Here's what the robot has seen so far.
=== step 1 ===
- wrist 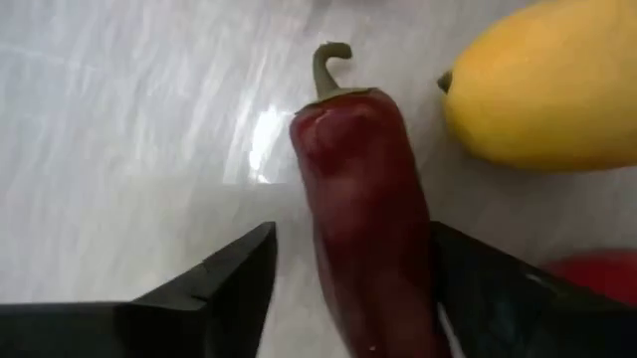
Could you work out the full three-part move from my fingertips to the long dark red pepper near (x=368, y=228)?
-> right 0.3 cm, up 1.2 cm, back 1.6 cm
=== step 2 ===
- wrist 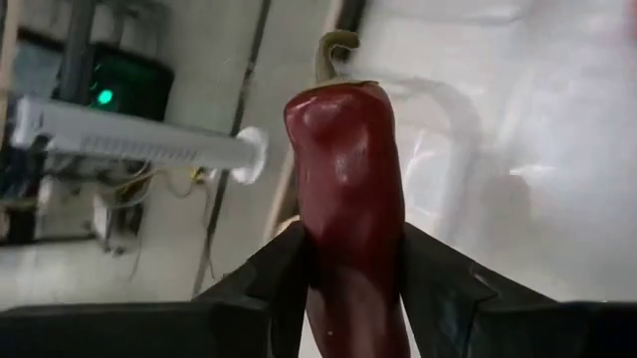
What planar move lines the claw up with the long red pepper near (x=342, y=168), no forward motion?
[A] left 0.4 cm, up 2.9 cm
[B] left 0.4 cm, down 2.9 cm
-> A
